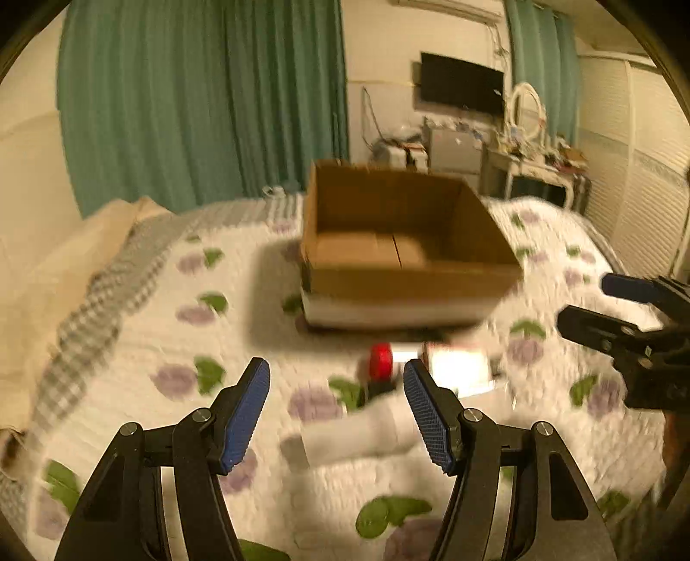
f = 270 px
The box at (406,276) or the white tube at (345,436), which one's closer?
The white tube.

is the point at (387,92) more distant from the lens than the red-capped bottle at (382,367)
Yes.

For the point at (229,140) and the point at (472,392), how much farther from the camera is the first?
Around 1522 millimetres.

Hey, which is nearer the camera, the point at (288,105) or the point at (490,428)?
The point at (490,428).

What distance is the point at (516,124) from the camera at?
Around 1460 millimetres.

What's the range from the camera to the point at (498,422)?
Around 166 millimetres.

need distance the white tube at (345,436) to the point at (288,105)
Around 2255 millimetres.

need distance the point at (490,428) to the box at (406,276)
Around 154 millimetres.

